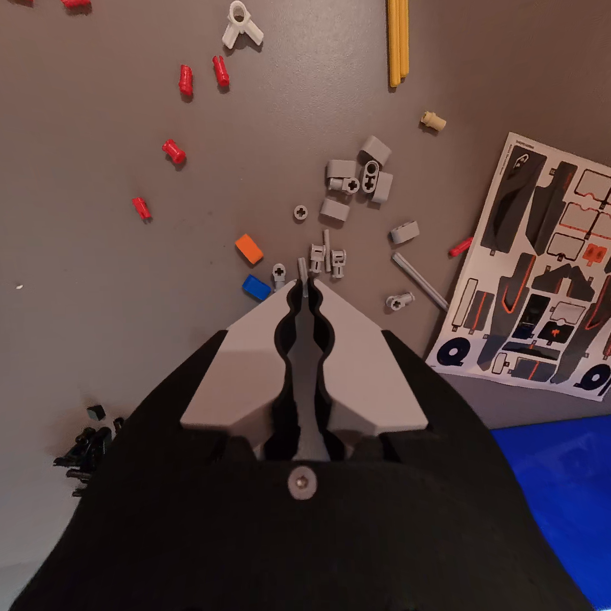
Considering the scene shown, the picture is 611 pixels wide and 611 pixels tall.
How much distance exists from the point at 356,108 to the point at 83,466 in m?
0.27

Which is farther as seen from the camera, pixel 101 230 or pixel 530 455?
pixel 530 455

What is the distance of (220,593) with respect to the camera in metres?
0.04

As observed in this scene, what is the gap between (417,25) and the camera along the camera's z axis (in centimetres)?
12.5

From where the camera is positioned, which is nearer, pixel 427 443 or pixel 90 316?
pixel 427 443

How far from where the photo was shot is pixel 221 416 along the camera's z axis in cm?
6.5

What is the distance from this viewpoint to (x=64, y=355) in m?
0.15

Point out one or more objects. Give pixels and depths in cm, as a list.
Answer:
- yellow axle [397,43]: 12.2 cm
- blue brick [256,287]: 14.7 cm
- orange brick [249,248]: 14.0 cm
- sticker sheet [542,264]: 16.7 cm
- short light grey axle [301,268]: 15.0 cm
- grey table [99,297]: 14.6 cm

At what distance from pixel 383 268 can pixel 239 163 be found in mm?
101

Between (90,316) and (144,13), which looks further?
(90,316)

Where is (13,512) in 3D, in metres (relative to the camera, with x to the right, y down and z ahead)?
(-0.205, 0.145, 0.179)

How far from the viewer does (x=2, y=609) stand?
0.20m

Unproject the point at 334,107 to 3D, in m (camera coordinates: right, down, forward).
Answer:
(0.015, -0.102, 0.132)

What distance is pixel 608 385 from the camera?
201 millimetres

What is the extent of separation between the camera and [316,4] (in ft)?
0.39

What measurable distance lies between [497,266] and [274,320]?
0.498ft

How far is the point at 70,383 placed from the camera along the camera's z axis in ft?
0.52

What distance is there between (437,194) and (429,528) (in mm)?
158
